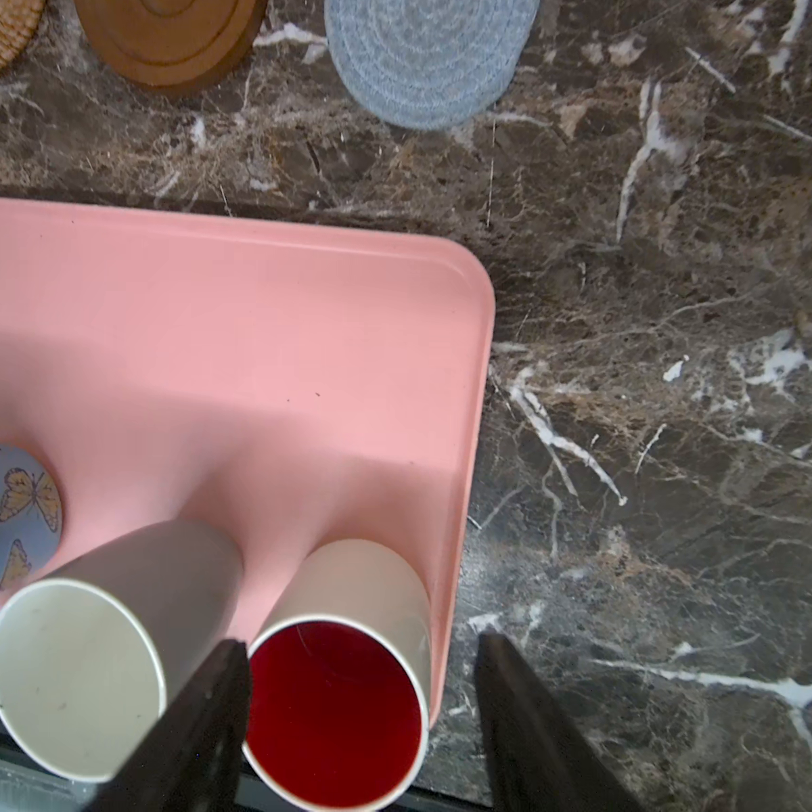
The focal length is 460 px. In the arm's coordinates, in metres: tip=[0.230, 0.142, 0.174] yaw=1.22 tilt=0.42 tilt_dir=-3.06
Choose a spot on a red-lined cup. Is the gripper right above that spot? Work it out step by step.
Red-lined cup: at (334, 746)
Where the gripper would land: (412, 472)
Offset right in the image ≈ -0.032 m
Offset up in the image ≈ -0.115 m
Image right, in the arm's axes = (cos(yaw), sin(yaw)) = (cos(1.22), sin(1.22)) = (0.344, 0.939)
Image up, in the arm's axes = (-sin(yaw), cos(yaw)) = (-0.939, 0.344)
Move = offset right · image right + offset up · image up = -0.032 · (0.344, 0.939) + (-0.115) · (-0.939, 0.344) = (0.097, -0.070) m
Target = tip + move = (0.230, 0.142) + (0.097, -0.070) = (0.327, 0.072) m
Distance to move = √(0.097² + (-0.070)²) = 0.120 m
Lined up (within 0.02 m)? 0.120 ≥ 0.02, so no
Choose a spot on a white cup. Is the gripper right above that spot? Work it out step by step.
White cup: at (104, 635)
Where the gripper would land: (412, 472)
Offset right in the image ≈ -0.150 m
Offset up in the image ≈ -0.072 m
Image right, in the arm's axes = (cos(yaw), sin(yaw)) = (cos(1.22), sin(1.22)) = (0.344, 0.939)
Image up, in the arm's axes = (-sin(yaw), cos(yaw)) = (-0.939, 0.344)
Move = offset right · image right + offset up · image up = -0.150 · (0.344, 0.939) + (-0.072) · (-0.939, 0.344) = (0.016, -0.166) m
Target = tip + move = (0.230, 0.142) + (0.016, -0.166) = (0.246, -0.024) m
Distance to move = √(0.016² + (-0.166)²) = 0.167 m
Lined up (within 0.02 m)? 0.167 ≥ 0.02, so no
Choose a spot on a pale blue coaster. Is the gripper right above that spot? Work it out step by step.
Pale blue coaster: at (425, 57)
Where the gripper would land: (412, 472)
Offset right in the image ≈ 0.005 m
Offset up in the image ≈ 0.200 m
Image right, in the arm's axes = (cos(yaw), sin(yaw)) = (cos(1.22), sin(1.22)) = (0.344, 0.939)
Image up, in the arm's axes = (-sin(yaw), cos(yaw)) = (-0.939, 0.344)
Move = offset right · image right + offset up · image up = 0.005 · (0.344, 0.939) + 0.200 · (-0.939, 0.344) = (-0.186, 0.073) m
Target = tip + move = (0.230, 0.142) + (-0.186, 0.073) = (0.044, 0.215) m
Distance to move = √((-0.186)² + 0.073²) = 0.200 m
Lined up (within 0.02 m)? 0.200 ≥ 0.02, so no
